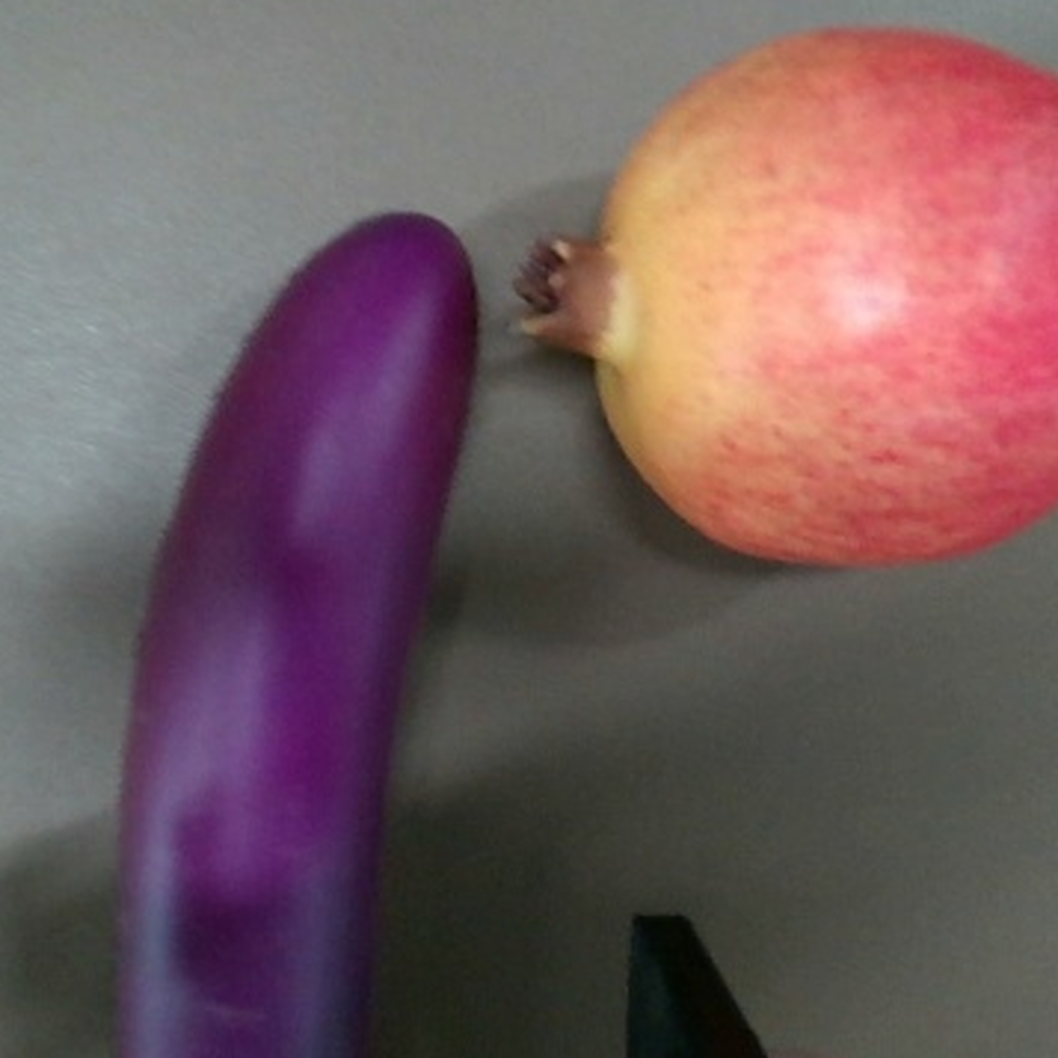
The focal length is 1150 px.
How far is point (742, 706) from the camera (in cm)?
20.9
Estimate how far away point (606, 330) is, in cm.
16.5
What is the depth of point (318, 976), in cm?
16.5
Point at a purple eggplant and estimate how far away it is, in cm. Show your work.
Pixel: (288, 594)
Opposite edges: (137, 687), (392, 724)
Size in pixels = √((392 - 137)² + (724 - 687)²) = 258 px
Actual size ≈ 3.7 cm
Depth = focal length × actual size / size in pixels = 1150 × 3.7 / 258 = 16.5 cm
